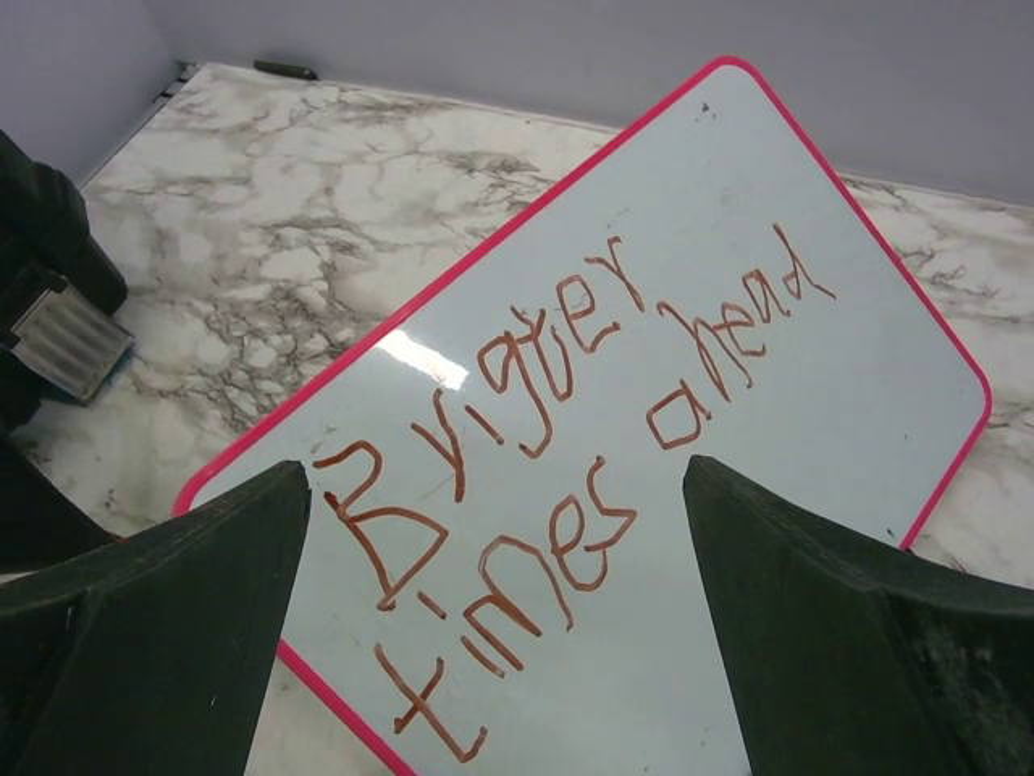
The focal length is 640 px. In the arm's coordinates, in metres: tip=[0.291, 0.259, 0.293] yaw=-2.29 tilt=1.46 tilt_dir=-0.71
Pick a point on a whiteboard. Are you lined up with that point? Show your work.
Whiteboard: at (496, 615)
Where the gripper would land if lowered vertically: (535, 639)
Offset right in the picture ≈ -0.017 m
Offset up in the picture ≈ 0.009 m
Picture right, in the arm's axes = (cos(yaw), sin(yaw)) = (cos(-2.29), sin(-2.29)) = (-0.659, -0.752)
Picture up, in the arm's axes = (-sin(yaw), cos(yaw)) = (0.752, -0.659)
Move = offset right × picture right + offset up × picture up = -0.017 × (-0.659, -0.752) + 0.009 × (0.752, -0.659) = (0.018, 0.007) m
New position = tip + move = (0.291, 0.259) + (0.018, 0.007) = (0.309, 0.266) m
Distance to move = √(0.018² + 0.007²) = 0.019 m
Lined up (within 0.02 m)? 0.019 < 0.02, so yes
